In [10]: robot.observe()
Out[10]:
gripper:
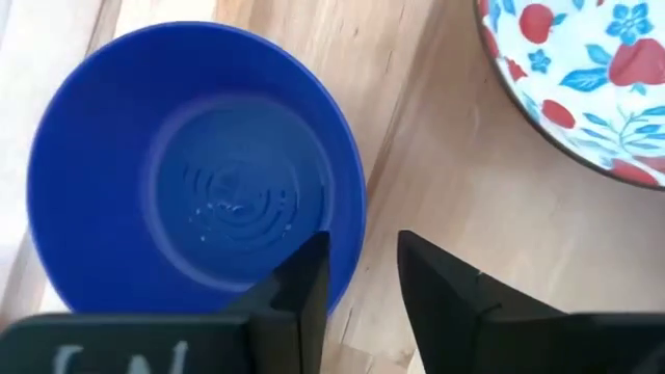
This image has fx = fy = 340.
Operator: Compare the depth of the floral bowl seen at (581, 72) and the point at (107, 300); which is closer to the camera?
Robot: The point at (107, 300) is closer.
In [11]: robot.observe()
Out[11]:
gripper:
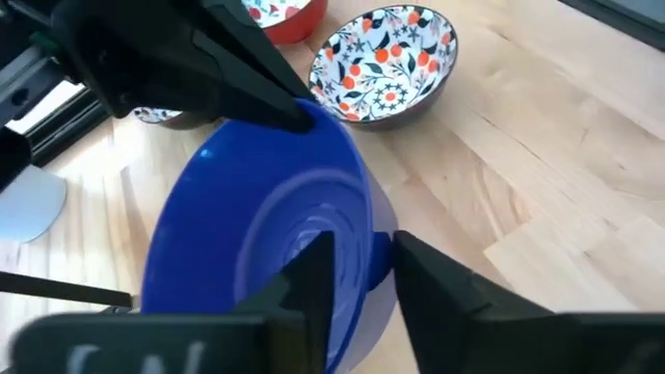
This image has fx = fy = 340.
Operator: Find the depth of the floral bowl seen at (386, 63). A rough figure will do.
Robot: It's roughly 12 inches from the lens.
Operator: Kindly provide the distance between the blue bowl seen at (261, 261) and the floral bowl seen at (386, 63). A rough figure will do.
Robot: Around 9 inches.
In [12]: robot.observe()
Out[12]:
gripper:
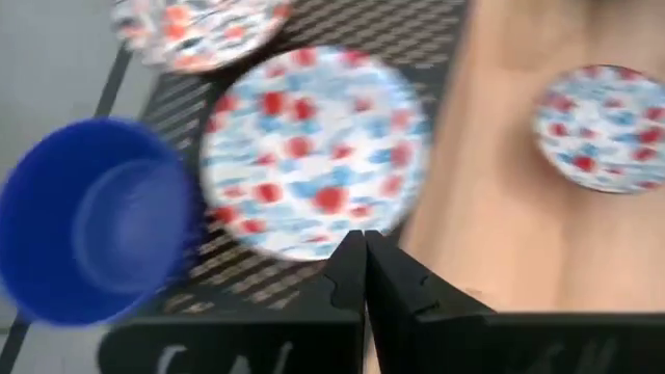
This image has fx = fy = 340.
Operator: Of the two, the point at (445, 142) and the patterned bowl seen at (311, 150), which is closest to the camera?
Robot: It looks like the patterned bowl seen at (311, 150) is nearer.
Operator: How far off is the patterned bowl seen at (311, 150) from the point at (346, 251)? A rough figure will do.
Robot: Best guess: 6 inches.
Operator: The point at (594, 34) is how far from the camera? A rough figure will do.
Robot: Maybe 14 inches.
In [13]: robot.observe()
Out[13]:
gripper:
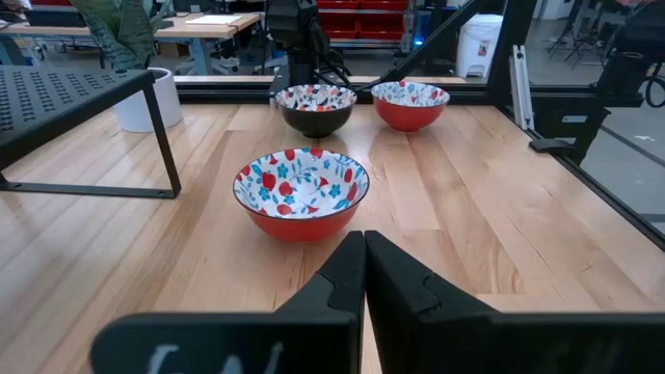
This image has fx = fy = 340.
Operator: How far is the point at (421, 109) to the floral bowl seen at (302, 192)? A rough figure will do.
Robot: They're about 9 inches apart.
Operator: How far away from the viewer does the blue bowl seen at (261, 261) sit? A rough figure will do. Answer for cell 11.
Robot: About 7 inches from the camera.
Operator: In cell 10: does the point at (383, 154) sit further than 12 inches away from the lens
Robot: no
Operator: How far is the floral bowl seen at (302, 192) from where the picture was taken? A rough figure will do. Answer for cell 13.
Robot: Somewhere near 14 inches.
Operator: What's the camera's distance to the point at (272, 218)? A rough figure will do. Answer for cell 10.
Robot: 6 inches from the camera.
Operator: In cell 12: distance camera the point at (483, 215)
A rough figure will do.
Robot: About 13 inches from the camera.
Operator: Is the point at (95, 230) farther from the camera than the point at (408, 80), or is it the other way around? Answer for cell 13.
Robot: The point at (408, 80), I'd say.
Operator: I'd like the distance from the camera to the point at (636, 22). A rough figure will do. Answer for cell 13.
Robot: Somewhere near 23 inches.
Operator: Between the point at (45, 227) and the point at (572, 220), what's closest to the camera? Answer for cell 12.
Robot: The closer one is the point at (45, 227).
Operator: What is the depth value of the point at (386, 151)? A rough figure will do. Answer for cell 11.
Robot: 12 inches, roughly.
